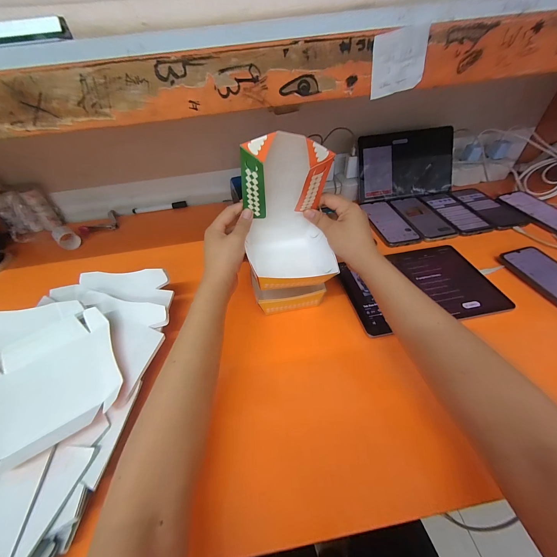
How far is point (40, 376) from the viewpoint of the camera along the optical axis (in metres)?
0.333

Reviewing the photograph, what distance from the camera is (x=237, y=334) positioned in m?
0.402

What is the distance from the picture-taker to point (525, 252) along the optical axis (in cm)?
47.9

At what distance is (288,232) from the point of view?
15.37 inches

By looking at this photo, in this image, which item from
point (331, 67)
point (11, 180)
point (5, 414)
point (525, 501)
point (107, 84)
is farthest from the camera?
point (11, 180)

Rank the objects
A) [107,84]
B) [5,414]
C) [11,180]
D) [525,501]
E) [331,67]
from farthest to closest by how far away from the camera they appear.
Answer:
[11,180], [5,414], [331,67], [107,84], [525,501]

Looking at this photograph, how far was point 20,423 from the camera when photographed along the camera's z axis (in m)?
0.303

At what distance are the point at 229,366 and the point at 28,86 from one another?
0.395m

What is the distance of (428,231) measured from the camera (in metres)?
0.544

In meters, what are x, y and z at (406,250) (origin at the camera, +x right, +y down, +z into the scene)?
(0.259, -0.056, 0.513)

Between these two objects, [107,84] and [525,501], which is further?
[107,84]

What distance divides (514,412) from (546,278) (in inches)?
14.27

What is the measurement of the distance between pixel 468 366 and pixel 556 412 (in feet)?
0.192

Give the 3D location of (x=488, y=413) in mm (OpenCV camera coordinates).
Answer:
(183, 118, 223)

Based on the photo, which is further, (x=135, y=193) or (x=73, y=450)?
(x=135, y=193)

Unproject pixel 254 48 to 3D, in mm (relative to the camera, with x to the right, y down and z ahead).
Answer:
(-25, -232, 248)

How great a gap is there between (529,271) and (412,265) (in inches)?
7.54

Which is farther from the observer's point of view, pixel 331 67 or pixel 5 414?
pixel 5 414

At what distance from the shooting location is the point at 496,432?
0.710ft

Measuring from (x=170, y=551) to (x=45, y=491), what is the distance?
6.92 inches

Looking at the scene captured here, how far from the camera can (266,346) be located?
413 mm

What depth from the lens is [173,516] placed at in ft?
0.655

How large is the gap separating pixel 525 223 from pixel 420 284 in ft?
1.132
